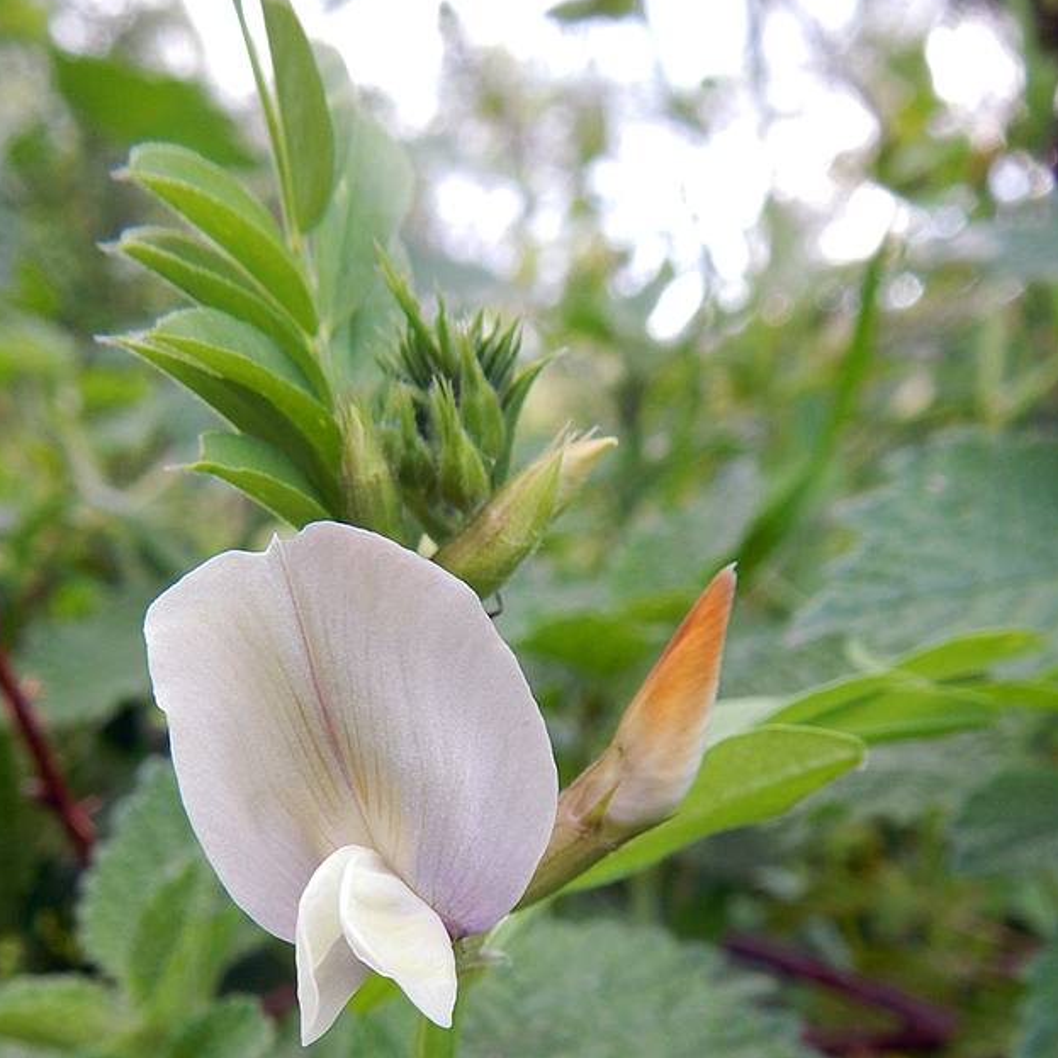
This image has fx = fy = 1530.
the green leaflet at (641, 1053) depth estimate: 12.1 centimetres.
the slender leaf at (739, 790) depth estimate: 8.1 centimetres.
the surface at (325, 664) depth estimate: 7.3 centimetres.
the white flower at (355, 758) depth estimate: 7.5 centimetres.
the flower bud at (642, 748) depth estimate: 7.4 centimetres.
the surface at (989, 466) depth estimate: 15.1 centimetres.
